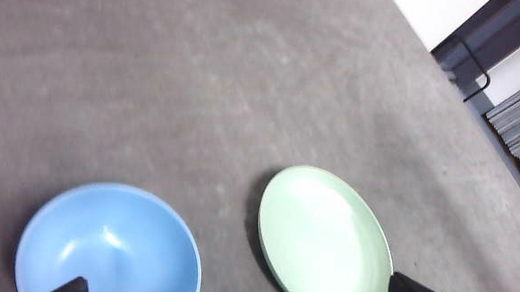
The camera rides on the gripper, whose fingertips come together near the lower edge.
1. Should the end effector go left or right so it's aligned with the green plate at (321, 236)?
right
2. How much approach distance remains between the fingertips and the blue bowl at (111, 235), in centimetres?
approx. 22.0 cm
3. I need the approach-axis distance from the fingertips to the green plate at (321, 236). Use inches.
approx. 13.9 in
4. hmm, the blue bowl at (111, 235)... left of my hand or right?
left
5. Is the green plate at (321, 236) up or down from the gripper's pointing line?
down
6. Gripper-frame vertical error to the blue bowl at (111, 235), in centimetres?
down by 9.5 cm
